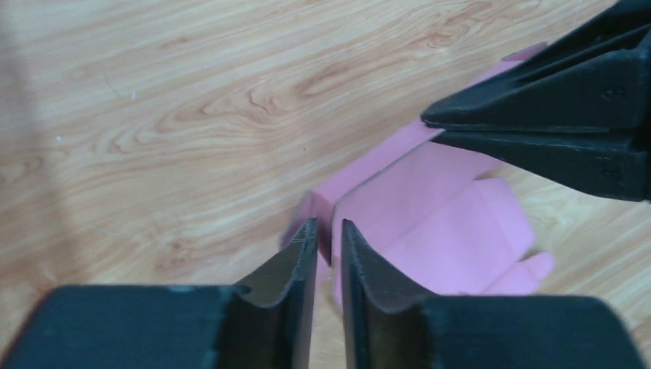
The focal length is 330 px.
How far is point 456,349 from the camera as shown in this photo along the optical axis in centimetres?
3.0

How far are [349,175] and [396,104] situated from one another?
165 millimetres

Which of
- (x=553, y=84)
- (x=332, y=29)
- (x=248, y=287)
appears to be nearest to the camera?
(x=248, y=287)

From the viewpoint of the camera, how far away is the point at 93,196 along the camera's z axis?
25.0cm

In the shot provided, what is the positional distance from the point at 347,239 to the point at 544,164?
0.250ft

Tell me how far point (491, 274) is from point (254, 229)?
0.611 feet

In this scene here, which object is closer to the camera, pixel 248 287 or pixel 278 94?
pixel 248 287

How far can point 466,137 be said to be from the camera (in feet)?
0.45

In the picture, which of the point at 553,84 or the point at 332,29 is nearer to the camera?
the point at 553,84

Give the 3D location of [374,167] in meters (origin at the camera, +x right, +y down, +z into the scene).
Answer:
(0.018, -0.008, 0.143)

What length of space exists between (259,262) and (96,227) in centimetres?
12.5

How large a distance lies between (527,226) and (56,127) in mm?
387

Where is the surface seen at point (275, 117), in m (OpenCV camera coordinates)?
(-0.047, -0.058, 0.275)

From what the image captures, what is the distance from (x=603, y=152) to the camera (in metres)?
0.10

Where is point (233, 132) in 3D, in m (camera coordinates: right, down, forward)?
(-0.079, -0.045, 0.269)

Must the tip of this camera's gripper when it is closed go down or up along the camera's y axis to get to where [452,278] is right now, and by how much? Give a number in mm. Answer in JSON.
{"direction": "down", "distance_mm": 52}

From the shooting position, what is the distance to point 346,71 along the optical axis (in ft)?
0.95

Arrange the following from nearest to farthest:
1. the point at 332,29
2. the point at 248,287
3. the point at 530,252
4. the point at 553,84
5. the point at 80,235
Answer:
1. the point at 248,287
2. the point at 553,84
3. the point at 80,235
4. the point at 530,252
5. the point at 332,29

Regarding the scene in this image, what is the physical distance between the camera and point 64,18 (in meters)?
0.28

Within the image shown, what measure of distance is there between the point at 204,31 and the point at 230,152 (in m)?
0.11

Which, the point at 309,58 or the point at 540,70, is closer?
the point at 540,70

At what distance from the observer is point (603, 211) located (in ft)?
0.93

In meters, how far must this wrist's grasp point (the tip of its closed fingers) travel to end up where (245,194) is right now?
0.13

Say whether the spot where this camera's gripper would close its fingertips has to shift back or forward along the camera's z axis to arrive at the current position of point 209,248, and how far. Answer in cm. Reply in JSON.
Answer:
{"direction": "forward", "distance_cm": 10.0}

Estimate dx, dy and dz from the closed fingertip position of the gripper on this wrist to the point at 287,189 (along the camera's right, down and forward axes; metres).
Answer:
(-0.033, -0.016, 0.114)

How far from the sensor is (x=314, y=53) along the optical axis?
29.0 centimetres

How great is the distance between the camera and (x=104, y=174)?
0.25 m
